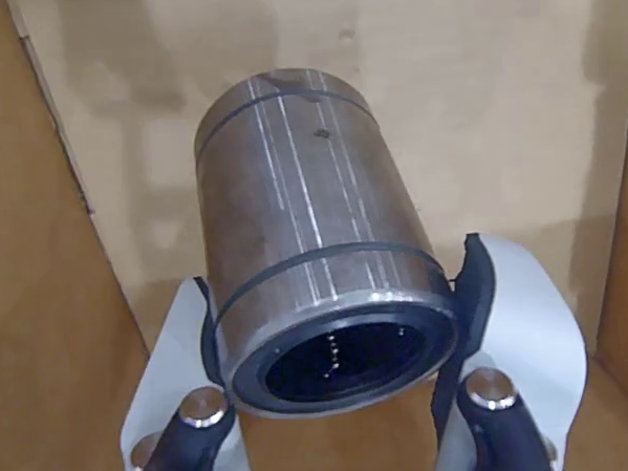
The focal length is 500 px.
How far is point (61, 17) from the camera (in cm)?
16.1
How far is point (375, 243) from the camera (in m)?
0.107
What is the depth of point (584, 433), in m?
0.217
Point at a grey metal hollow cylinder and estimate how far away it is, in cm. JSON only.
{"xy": [327, 287], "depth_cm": 9.8}
